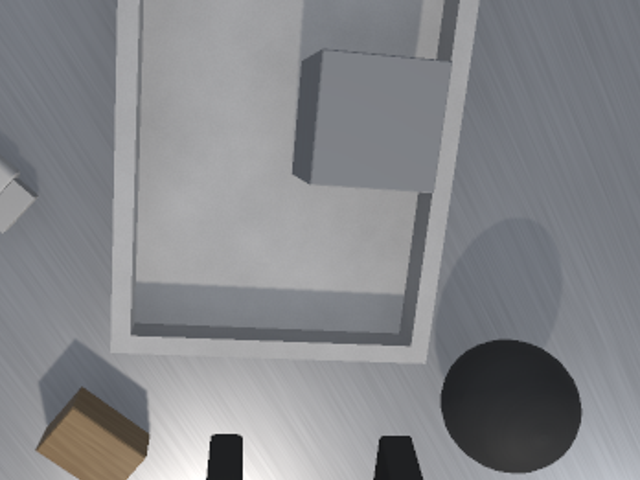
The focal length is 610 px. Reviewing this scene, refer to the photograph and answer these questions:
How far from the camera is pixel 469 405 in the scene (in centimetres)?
25.1

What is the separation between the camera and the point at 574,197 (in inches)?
11.32

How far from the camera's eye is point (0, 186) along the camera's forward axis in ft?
0.75

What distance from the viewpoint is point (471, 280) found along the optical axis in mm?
286

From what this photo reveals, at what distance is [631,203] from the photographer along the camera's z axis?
0.962ft

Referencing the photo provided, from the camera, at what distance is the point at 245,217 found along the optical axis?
0.26 m

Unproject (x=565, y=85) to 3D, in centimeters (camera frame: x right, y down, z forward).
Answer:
(10.5, -6.6, 27.6)

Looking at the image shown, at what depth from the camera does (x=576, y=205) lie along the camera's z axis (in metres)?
0.29

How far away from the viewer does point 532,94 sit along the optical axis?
0.900ft

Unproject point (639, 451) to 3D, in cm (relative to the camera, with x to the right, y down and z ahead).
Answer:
(16.3, 10.9, 32.2)

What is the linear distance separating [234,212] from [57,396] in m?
0.12

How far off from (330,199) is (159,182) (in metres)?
0.07
